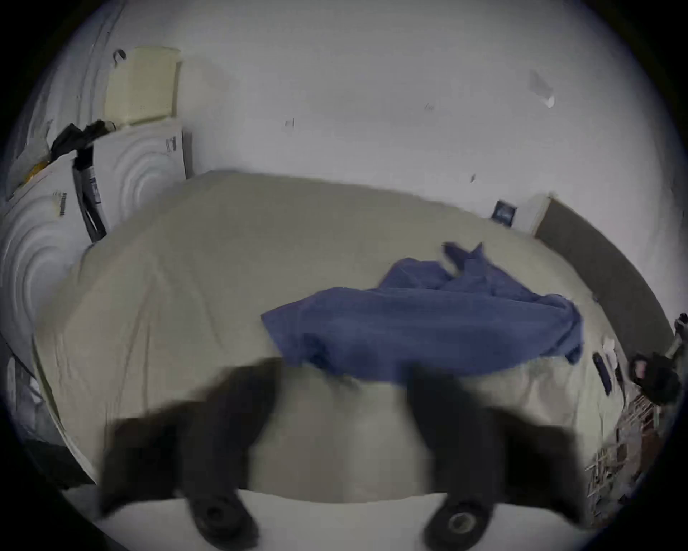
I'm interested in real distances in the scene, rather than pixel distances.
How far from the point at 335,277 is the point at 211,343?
0.210 meters

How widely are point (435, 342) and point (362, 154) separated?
91.3 cm

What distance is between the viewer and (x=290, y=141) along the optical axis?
32.60 inches

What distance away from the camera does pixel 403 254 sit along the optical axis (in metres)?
0.419

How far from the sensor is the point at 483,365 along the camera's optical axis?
0.207 m

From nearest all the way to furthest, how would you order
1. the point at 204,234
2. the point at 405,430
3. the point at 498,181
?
1. the point at 405,430
2. the point at 204,234
3. the point at 498,181

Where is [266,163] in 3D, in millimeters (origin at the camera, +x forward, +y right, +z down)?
(893, -401, -582)

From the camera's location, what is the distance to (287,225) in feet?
1.464

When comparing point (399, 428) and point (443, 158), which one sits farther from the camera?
point (443, 158)

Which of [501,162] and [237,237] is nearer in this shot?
[237,237]

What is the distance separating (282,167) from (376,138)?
0.484 meters

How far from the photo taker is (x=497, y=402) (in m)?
0.188

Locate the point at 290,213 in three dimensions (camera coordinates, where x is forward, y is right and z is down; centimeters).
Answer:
(49.6, -13.9, -16.0)

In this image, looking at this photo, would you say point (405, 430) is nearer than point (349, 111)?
Yes

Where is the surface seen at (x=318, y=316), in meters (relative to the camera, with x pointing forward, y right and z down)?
(0.252, -0.033, 0.051)

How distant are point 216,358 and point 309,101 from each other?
103.2 centimetres

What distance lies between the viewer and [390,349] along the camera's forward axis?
0.221 m

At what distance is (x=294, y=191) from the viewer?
653 mm

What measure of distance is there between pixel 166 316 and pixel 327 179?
0.923m

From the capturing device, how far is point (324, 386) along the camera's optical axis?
20.1 cm

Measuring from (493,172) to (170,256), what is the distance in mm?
1370

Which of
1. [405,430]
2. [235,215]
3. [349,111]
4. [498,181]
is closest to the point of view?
[405,430]

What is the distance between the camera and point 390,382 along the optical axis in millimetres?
213
